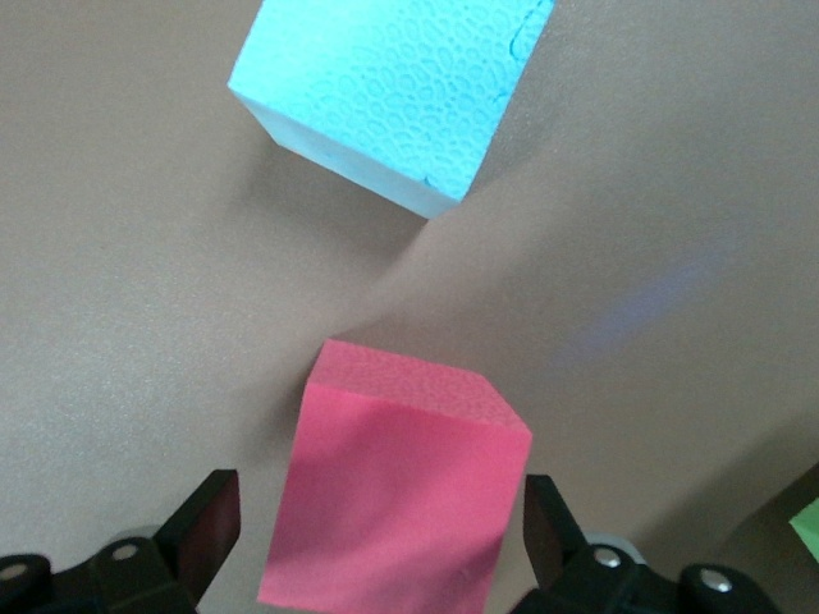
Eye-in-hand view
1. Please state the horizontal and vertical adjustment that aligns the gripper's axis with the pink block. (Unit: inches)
Right 0.4 inches, up 1.2 inches.
